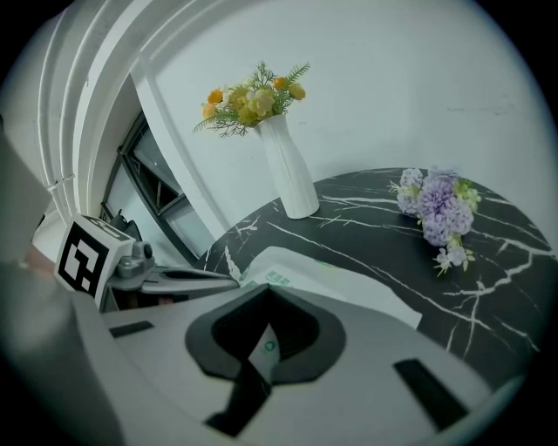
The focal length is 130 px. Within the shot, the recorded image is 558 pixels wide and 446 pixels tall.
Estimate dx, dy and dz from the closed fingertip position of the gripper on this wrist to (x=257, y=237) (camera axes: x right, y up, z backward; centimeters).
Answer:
(-3.5, 1.4, -23.5)

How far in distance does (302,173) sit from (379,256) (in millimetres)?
220

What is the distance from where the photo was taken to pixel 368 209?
9.50 inches

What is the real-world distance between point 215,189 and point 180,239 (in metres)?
1.195

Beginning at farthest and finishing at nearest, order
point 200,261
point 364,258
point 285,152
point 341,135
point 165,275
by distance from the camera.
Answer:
point 341,135 → point 200,261 → point 285,152 → point 364,258 → point 165,275

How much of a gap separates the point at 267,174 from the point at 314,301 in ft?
1.795

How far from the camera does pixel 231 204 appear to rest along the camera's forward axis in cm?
67.0

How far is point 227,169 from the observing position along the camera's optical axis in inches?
22.52

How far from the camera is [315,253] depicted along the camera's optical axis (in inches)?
8.38

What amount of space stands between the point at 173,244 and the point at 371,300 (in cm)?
181.7

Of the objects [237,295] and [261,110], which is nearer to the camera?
[237,295]

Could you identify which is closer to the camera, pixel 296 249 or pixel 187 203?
pixel 296 249

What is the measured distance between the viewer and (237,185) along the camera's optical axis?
60.6 centimetres

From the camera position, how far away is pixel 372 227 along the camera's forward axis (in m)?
0.199

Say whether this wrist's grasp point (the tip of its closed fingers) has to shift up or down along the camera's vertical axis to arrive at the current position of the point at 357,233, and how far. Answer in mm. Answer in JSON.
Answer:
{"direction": "up", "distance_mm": 35}

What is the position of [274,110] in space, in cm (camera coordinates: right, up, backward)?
(0.2, 22.7, -21.8)

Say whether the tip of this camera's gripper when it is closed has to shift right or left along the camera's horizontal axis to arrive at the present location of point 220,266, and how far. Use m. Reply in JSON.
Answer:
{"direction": "left", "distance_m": 0.121}

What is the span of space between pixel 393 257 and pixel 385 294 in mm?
88

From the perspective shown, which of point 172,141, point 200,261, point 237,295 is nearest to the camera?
point 237,295

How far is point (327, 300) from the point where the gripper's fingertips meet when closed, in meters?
0.052

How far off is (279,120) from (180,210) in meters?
1.357

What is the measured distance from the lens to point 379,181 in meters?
0.312

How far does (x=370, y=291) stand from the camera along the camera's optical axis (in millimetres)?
91

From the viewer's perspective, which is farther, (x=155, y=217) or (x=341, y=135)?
(x=155, y=217)

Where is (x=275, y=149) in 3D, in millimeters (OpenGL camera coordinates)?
(3, 157, -261)

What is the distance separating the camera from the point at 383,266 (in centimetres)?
13.7

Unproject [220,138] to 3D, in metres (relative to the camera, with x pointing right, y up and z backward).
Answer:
(-0.235, 0.374, -0.499)
